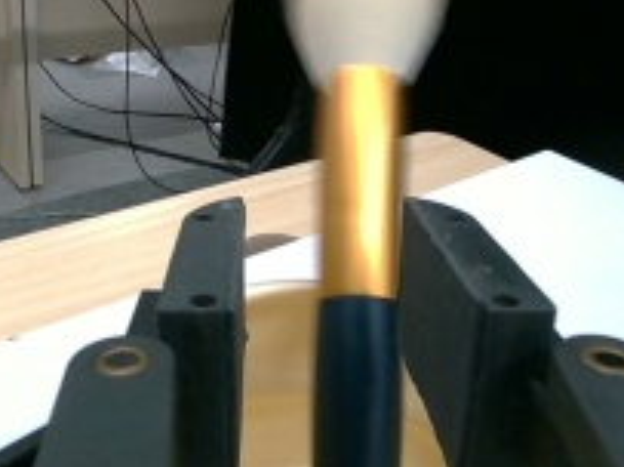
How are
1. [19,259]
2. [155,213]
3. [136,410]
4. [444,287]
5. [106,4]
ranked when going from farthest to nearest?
[106,4] → [155,213] → [19,259] → [444,287] → [136,410]

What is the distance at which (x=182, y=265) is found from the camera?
0.09m

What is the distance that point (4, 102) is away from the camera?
156.5 centimetres

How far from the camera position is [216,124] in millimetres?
1858

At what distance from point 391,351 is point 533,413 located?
0.092ft

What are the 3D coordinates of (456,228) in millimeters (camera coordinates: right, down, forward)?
(20, -1, 95)

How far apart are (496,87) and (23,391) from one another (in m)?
0.95

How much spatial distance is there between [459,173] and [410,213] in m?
0.40

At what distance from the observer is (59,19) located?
1450 millimetres

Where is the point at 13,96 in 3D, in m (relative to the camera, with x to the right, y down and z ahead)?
(-0.707, -0.324, 1.520)

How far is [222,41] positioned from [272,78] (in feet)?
1.14

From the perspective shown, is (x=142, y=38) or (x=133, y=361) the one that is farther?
(x=142, y=38)

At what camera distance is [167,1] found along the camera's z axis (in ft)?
5.20

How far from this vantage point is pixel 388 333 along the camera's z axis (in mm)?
100

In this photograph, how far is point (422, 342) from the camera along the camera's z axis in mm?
93

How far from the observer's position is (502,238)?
1.262 feet

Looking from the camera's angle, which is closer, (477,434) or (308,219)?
(477,434)

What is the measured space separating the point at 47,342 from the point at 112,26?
56.60 inches

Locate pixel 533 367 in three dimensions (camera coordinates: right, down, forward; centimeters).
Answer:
(2.4, 1.5, 7.6)

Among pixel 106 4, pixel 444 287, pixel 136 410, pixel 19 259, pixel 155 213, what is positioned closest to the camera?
pixel 136 410

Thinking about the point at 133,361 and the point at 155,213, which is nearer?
the point at 133,361

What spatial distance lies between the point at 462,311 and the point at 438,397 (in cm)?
1.5

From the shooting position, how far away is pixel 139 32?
1579mm
